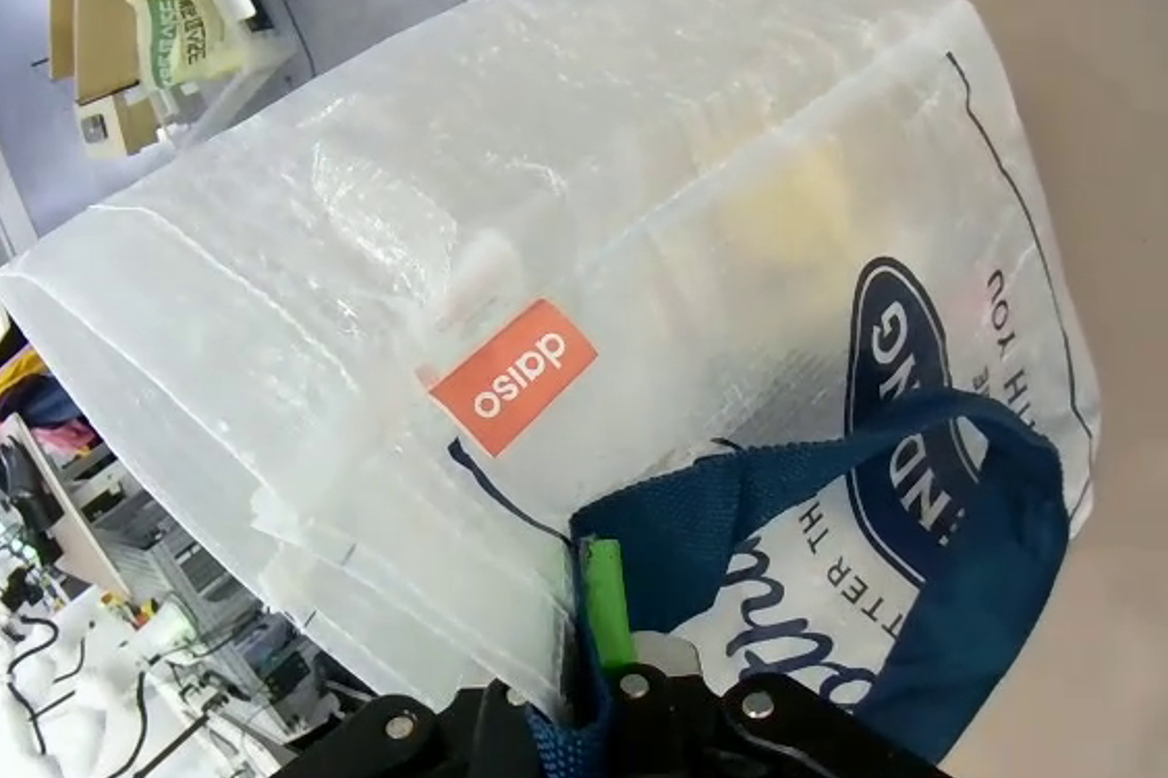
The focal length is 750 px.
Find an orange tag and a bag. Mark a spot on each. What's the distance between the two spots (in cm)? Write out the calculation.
Orange tag: pixel (538, 355), depth ≈ 11.6 cm
Bag: pixel (635, 212), depth ≈ 12.8 cm
Difference across the image ≈ 3.2 cm
Depth difference = 12.8 - 11.6 = 1.2 cm
Total distance = sqrt(difference across the image^2 + depth difference^2) = sqrt(3.2^2 + 1.2^2) = 3.4 cm
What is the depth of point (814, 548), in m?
0.148
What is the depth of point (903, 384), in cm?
16.5
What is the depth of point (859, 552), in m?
0.154
